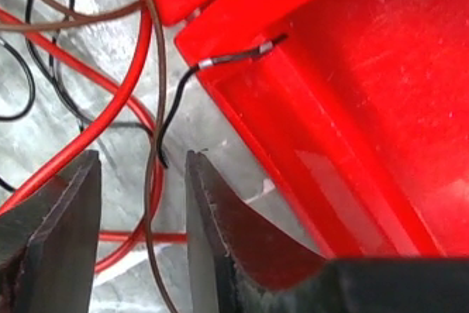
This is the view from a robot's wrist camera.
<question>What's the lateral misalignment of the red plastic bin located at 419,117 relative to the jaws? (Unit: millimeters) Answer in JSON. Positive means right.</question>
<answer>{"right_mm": 78}</answer>
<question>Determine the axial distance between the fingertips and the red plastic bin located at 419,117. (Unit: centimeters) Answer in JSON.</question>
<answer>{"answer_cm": 1.4}</answer>
